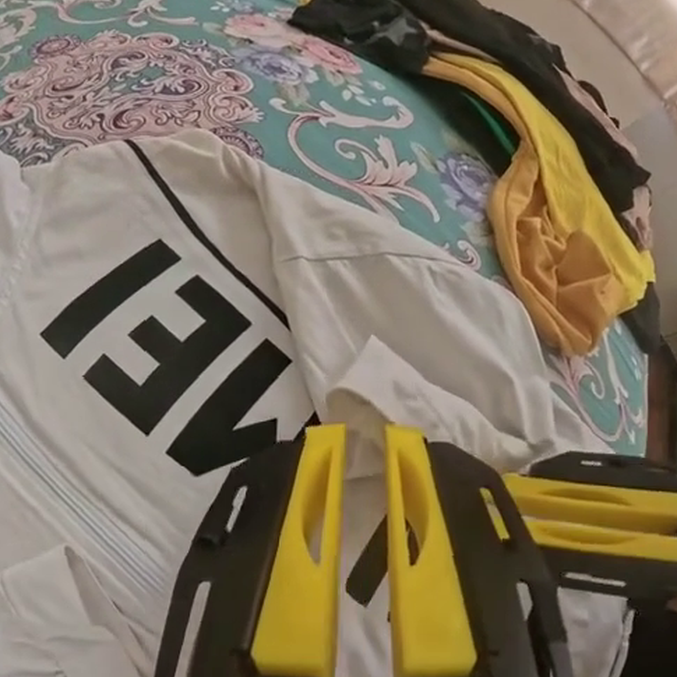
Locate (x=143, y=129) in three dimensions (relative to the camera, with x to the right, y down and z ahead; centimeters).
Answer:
(-15.4, -17.3, 27.9)

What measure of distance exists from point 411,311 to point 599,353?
1.025ft

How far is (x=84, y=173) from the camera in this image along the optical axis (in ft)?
0.708

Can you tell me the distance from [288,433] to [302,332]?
0.065 meters

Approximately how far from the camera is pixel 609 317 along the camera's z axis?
0.364m

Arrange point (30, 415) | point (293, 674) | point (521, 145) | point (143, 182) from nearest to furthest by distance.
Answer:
point (293, 674) < point (30, 415) < point (143, 182) < point (521, 145)

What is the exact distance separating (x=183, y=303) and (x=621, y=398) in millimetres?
488

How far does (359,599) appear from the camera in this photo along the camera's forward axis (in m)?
0.187

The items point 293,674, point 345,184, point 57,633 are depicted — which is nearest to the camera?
point 293,674

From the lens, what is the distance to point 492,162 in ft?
1.640

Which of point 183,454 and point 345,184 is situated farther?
point 345,184

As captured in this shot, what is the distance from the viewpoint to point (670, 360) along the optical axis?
2146mm

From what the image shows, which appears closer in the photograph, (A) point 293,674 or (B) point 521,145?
(A) point 293,674

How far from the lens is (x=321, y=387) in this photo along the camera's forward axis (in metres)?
0.245

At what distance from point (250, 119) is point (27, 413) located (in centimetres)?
29.3

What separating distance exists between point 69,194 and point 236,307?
0.435 ft

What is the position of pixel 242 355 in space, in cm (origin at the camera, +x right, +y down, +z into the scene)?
(-5.8, 0.9, 23.6)

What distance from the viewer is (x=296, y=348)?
0.256m

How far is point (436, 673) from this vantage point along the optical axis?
4.8 centimetres

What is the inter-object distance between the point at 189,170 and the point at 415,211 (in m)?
0.213

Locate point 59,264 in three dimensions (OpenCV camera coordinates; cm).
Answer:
(-16.3, -5.2, 20.2)

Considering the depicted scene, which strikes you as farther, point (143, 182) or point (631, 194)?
point (631, 194)

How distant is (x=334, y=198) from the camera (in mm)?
288
